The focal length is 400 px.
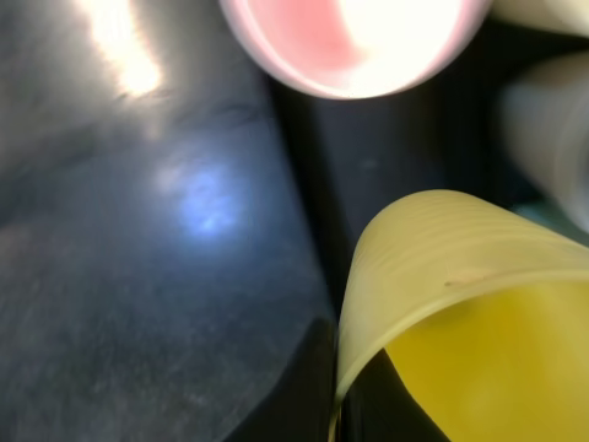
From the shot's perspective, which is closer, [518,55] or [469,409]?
[469,409]

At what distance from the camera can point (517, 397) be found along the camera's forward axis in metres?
0.114

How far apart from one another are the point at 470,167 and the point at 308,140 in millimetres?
94

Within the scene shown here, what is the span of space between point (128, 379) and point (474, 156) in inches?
10.57

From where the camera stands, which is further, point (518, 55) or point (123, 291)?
point (123, 291)

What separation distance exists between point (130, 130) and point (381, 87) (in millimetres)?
147

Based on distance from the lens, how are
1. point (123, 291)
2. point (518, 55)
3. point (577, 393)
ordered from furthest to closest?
1. point (123, 291)
2. point (518, 55)
3. point (577, 393)

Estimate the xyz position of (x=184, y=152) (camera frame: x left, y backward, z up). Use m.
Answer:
(0.059, -0.221, 0.037)

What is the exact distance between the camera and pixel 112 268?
247 millimetres

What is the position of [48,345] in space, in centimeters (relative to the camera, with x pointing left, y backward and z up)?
(16.0, -26.8, -8.1)

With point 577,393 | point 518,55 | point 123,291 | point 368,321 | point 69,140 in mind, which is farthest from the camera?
point 123,291

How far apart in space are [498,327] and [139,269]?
0.202m

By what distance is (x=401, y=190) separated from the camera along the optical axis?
23.0 cm

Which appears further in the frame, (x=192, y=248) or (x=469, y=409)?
(x=192, y=248)

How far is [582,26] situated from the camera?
125mm

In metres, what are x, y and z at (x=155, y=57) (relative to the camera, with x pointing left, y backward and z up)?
(0.069, -0.203, 0.082)

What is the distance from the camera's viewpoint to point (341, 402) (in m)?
0.069

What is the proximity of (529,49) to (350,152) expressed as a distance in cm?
10.4

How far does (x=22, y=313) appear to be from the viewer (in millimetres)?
258

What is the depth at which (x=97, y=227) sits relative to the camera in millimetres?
237

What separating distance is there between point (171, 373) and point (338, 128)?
200 millimetres

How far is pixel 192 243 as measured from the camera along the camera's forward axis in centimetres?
24.2

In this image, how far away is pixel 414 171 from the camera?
0.226 metres
